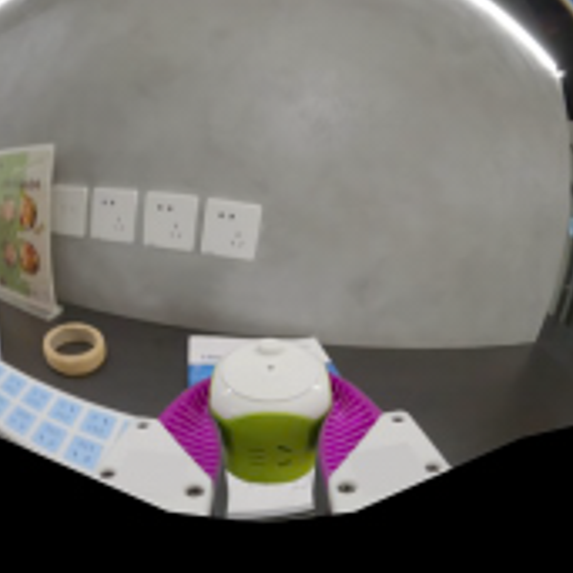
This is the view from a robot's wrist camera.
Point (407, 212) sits 0.471 m from the camera.
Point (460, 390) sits 0.431 m from the camera.
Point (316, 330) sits 0.526 m from the camera.
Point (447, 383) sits 0.453 m from the camera.
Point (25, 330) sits 0.337 m from the camera.
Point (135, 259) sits 0.445 m from the camera.
